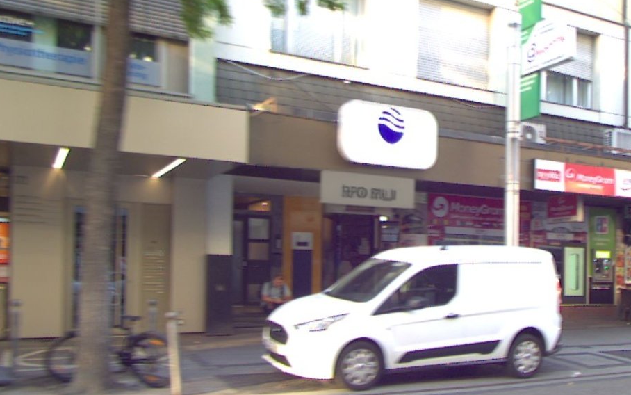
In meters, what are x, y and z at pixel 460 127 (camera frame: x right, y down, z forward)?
(2.90, -1.34, 13.59)

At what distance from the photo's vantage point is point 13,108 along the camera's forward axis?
979 cm

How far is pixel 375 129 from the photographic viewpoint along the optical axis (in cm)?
1194

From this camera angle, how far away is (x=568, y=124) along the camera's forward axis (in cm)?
1717

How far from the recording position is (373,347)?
344 inches

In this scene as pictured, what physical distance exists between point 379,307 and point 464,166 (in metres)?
4.84

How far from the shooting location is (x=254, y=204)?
1964 centimetres

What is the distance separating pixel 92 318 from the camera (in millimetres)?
8320

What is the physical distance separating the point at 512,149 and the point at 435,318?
462 cm

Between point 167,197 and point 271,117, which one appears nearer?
point 271,117

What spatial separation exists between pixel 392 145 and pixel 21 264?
21.2 ft

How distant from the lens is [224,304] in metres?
13.0

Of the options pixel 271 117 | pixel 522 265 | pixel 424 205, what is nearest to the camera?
pixel 522 265

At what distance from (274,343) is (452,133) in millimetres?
5785

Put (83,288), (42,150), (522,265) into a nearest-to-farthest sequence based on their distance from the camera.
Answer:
1. (83,288)
2. (522,265)
3. (42,150)

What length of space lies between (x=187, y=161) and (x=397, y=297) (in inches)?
230

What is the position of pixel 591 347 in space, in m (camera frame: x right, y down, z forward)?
(5.03, 2.61, 11.84)

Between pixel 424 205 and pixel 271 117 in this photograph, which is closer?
pixel 271 117

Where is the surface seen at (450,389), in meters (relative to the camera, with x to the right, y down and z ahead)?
(1.74, 2.38, 8.53)

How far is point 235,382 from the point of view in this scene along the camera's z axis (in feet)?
27.9

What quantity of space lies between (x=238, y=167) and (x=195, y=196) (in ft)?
3.12

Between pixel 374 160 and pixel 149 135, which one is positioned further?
pixel 374 160

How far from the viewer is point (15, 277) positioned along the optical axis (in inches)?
469
